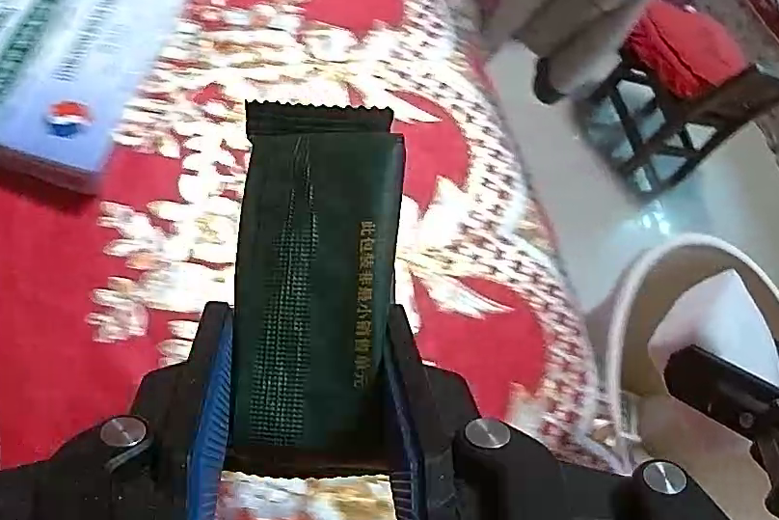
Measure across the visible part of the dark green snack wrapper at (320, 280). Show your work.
Real span ~ 3.0 cm
Edges: (235, 275), (392, 286)
Span in pixels = sqrt((392 - 235)**2 + (286 - 275)**2) = 157 px
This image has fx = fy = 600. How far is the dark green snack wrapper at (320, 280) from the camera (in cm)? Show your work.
Distance from the camera = focal length * real span / span in pixels = 600 * 3.0 / 157 = 11.5 cm
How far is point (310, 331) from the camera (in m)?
0.107
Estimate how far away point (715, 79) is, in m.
1.136
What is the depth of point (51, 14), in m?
0.231
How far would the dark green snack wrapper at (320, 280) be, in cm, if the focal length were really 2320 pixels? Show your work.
Distance from the camera = focal length * real span / span in pixels = 2320 * 3.0 / 157 = 44.3 cm
